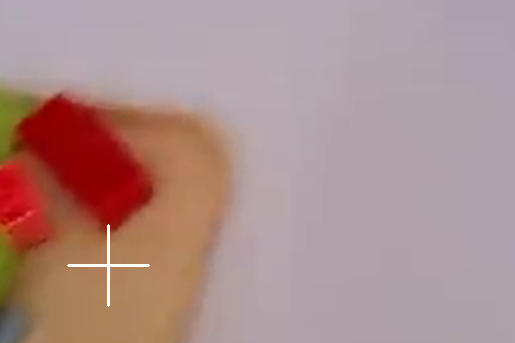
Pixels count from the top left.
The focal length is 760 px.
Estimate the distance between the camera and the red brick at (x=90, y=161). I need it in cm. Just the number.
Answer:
33
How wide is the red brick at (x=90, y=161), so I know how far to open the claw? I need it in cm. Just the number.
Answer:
3
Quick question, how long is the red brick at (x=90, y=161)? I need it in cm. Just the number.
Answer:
7
